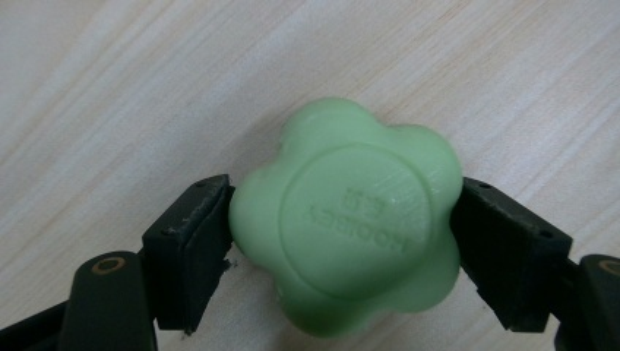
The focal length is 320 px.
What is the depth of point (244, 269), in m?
0.114
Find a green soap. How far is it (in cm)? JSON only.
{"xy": [341, 209], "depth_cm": 6.8}
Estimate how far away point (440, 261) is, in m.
0.075
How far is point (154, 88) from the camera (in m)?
0.114
